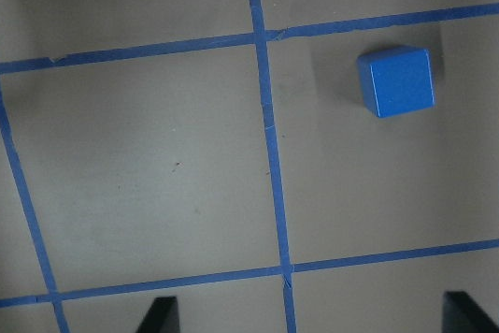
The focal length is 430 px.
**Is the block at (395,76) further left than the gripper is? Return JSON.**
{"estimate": false}

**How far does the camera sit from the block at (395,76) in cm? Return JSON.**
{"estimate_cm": 35.8}

